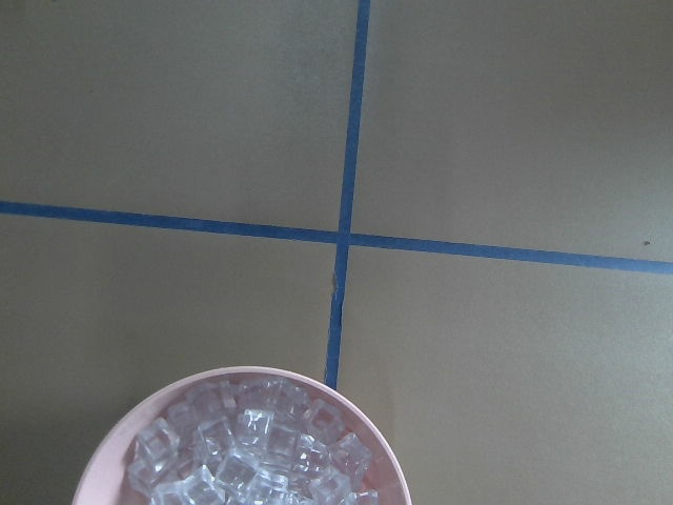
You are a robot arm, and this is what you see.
Q1. Estimate depth: the spot at x=408, y=327.
1. 39.9 centimeters 2. 23.6 centimeters 3. 67.5 centimeters 4. 114.3 centimeters
A1. 1

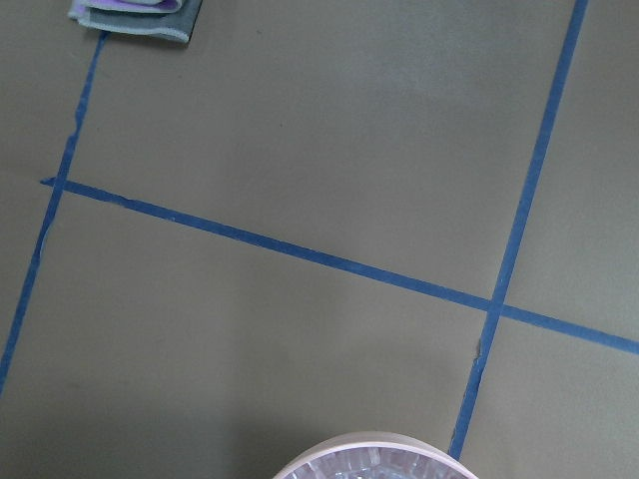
Q2. Estimate depth: the spot at x=183, y=169.
1. 41.5 centimeters 2. 29.5 centimeters 3. 82.3 centimeters 4. 58.5 centimeters
A2. 1

